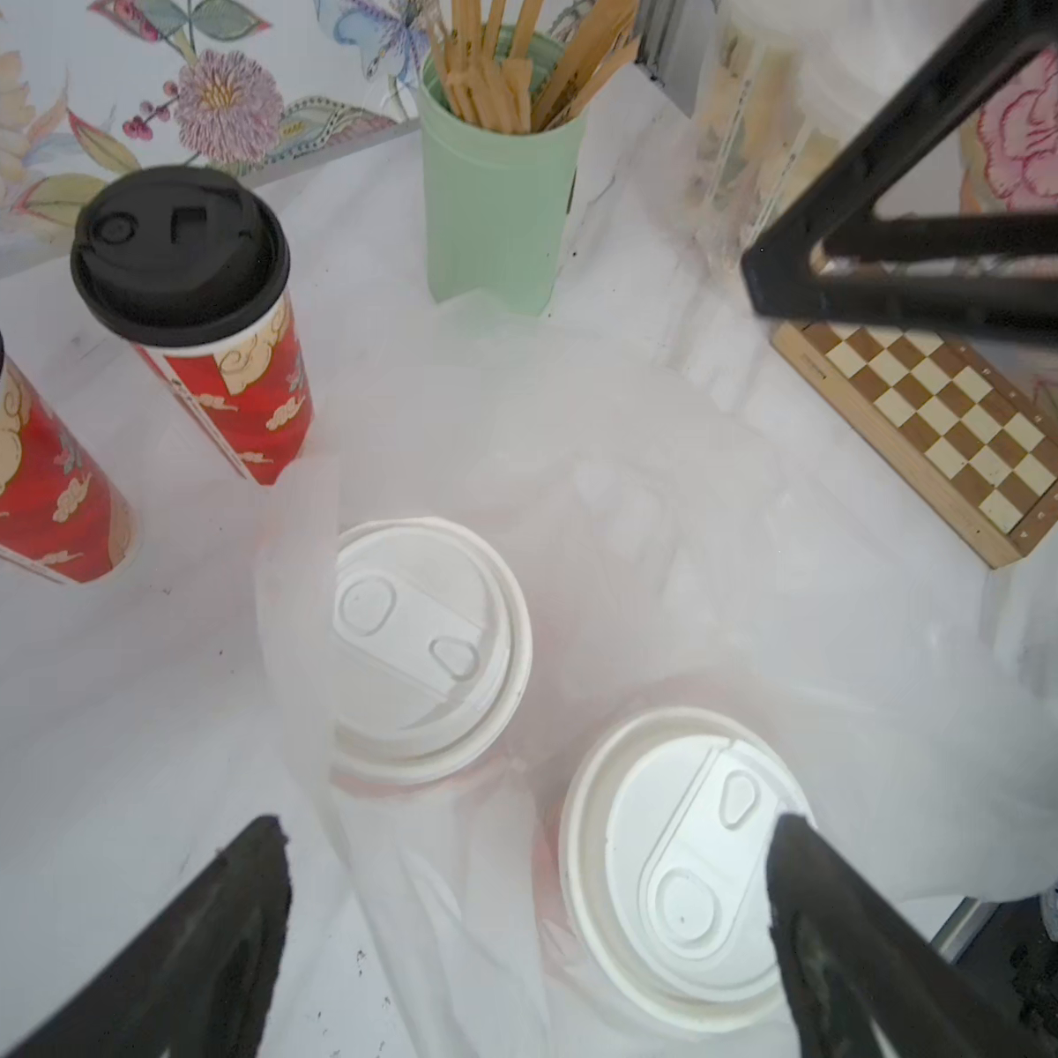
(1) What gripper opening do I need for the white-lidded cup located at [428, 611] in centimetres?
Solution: Somewhere near 6.5 cm.
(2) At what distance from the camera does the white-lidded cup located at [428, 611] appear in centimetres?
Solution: The white-lidded cup located at [428, 611] sits about 20.5 cm away.
